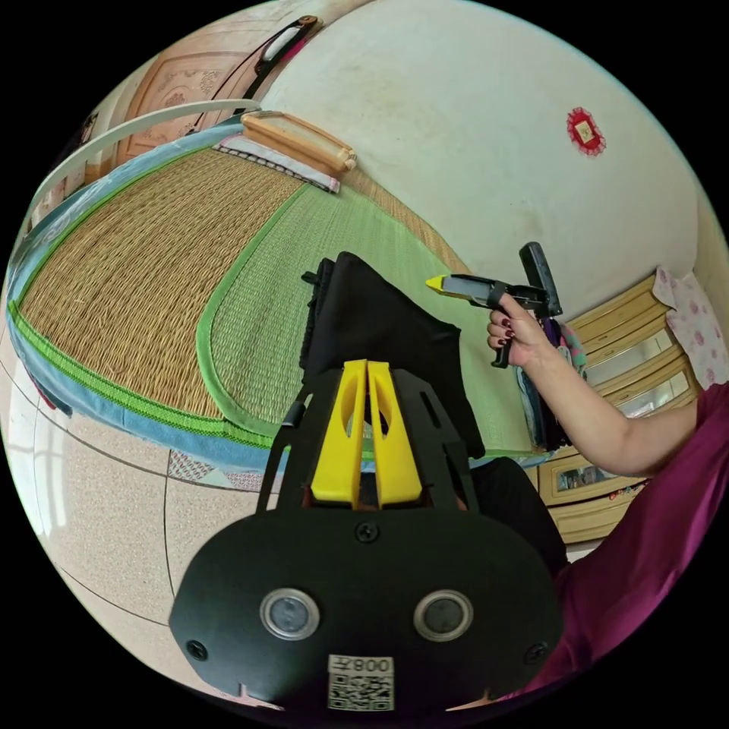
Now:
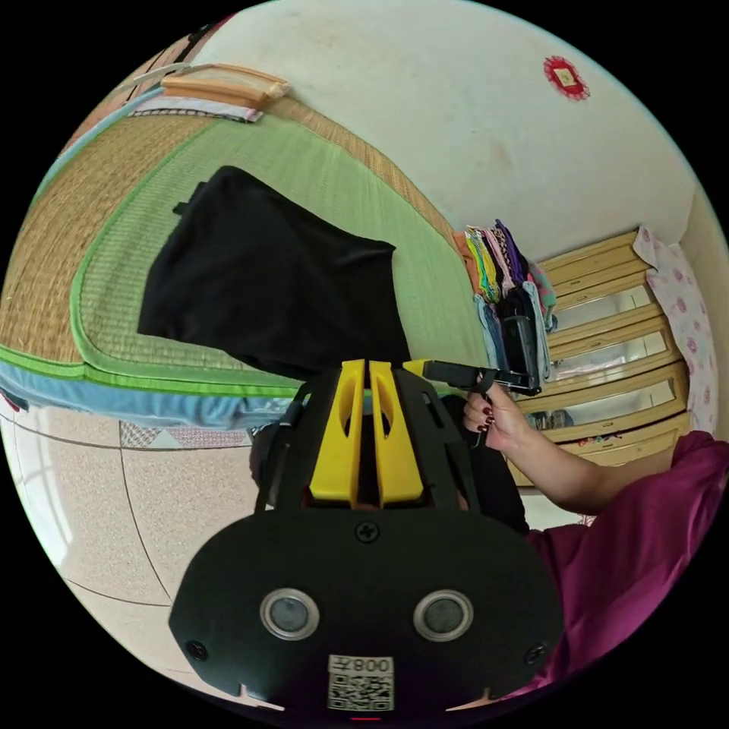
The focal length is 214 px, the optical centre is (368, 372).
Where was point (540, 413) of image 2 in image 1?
[572, 471]
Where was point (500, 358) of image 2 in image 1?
[537, 419]
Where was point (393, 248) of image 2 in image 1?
[459, 331]
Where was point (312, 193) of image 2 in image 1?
[396, 276]
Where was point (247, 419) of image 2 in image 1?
hidden
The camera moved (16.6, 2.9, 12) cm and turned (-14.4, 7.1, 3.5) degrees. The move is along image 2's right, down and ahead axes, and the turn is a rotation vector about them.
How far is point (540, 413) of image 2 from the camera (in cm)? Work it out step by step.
Match in image 1: (572, 471)
Lens distortion: too large to triangulate
Depth by eye ≈ 226.5 cm
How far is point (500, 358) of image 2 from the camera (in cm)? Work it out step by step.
Match in image 1: (537, 419)
Lens distortion: too large to triangulate
Depth by eye ≈ 131.6 cm
